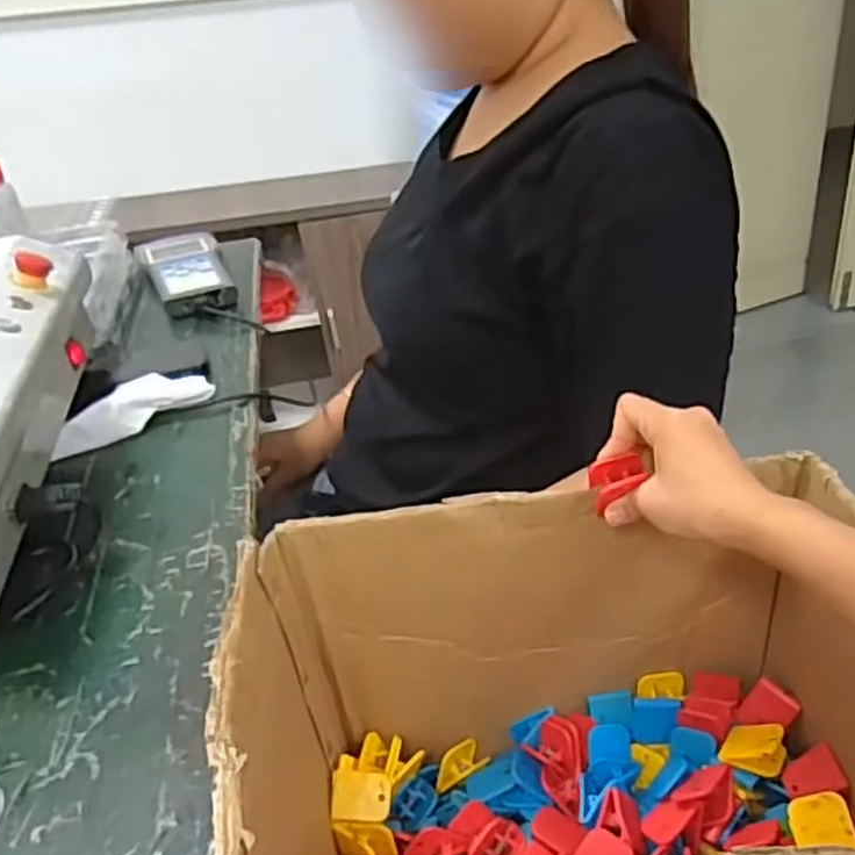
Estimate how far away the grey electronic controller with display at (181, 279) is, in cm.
107.5
